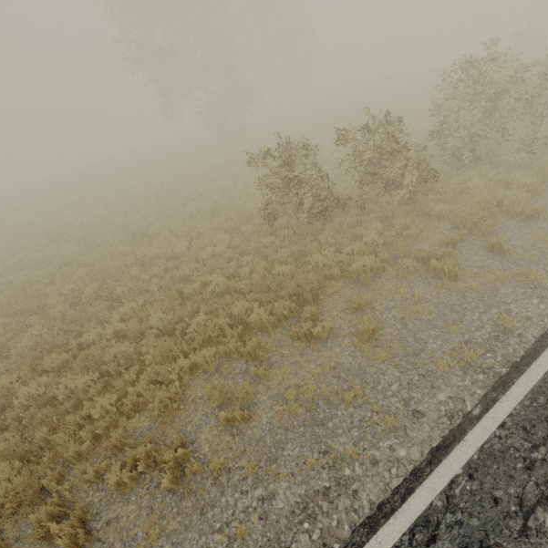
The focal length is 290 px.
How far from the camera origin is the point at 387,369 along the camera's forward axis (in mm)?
4973

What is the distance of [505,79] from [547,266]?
21.6 feet

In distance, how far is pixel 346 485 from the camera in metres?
3.80

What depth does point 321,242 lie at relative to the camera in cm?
896

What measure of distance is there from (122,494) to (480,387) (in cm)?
551

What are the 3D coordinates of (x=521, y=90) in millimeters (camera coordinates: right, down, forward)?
(7699, -5722, 9167)

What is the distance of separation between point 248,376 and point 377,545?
9.80 feet

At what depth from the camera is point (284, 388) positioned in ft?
16.8

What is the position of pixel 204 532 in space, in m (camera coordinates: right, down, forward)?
(-0.88, 3.29, 3.75)

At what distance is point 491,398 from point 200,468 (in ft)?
14.0

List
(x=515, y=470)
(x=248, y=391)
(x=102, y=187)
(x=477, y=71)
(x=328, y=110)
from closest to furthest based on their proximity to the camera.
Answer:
(x=515, y=470) < (x=248, y=391) < (x=477, y=71) < (x=102, y=187) < (x=328, y=110)

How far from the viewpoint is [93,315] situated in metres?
7.99

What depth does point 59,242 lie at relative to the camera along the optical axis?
14.4 metres

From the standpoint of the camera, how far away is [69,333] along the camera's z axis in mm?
7546

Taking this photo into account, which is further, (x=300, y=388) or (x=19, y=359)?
(x=19, y=359)

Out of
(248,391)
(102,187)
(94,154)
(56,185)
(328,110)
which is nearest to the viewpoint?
(248,391)

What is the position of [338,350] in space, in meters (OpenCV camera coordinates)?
(1.21, 1.43, 5.51)

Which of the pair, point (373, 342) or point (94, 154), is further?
point (94, 154)

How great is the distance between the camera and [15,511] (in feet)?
14.8

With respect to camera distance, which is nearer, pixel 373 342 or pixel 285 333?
pixel 373 342
